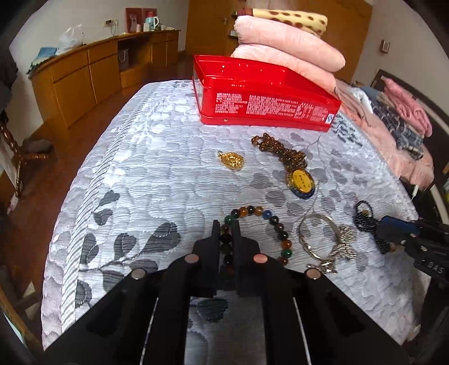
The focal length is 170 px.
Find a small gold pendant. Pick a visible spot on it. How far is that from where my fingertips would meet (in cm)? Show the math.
Where the fingertips would meet: pixel (225, 229), depth ≈ 13.1 cm
Small gold pendant: pixel (233, 160), depth ≈ 18.1 cm
Forward = object depth − fingertip depth = 18.1 − 13.1 = 5.0 cm
Right of the fingertips ≈ 0.8 cm
Down from the fingertips ≈ -6.0 cm
Straight-line distance = √(forward² + right² + down²) = √(5.0² + 0.8² + (-6.0)²) = 7.9 cm
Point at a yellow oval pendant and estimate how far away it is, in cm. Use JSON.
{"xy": [303, 183], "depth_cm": 17.1}
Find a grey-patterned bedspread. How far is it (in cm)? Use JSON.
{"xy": [150, 189], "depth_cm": 15.0}
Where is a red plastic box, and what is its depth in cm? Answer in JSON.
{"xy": [240, 91], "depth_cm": 19.6}
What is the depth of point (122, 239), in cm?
11.4
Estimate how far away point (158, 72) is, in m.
1.852
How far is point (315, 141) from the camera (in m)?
0.246
